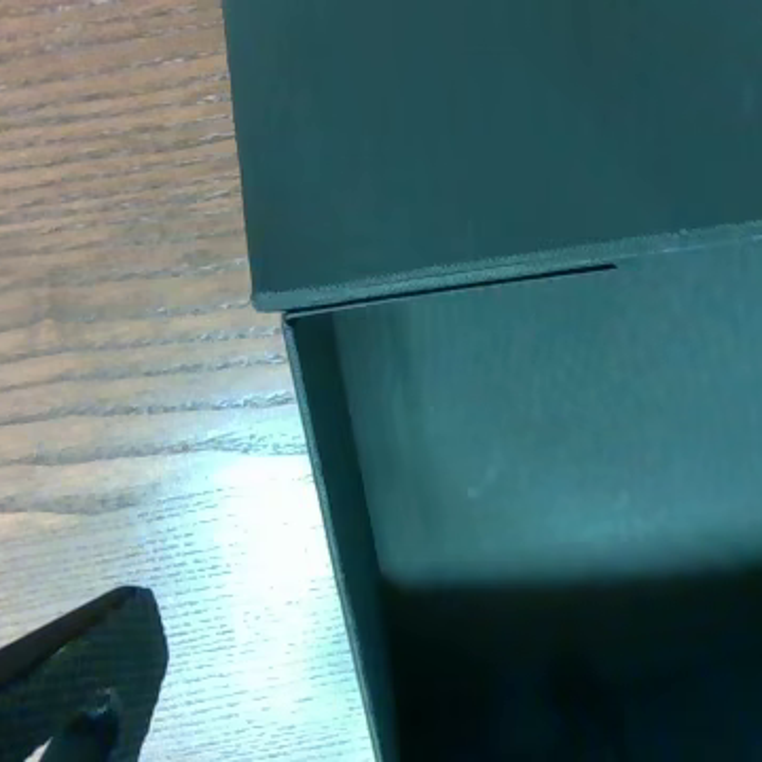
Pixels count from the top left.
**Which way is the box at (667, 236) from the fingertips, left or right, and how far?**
Around 4.4 cm right.

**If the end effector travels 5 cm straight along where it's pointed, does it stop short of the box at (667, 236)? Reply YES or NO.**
YES

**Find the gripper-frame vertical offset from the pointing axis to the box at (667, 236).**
It's 3.4 cm up in the gripper's frame.

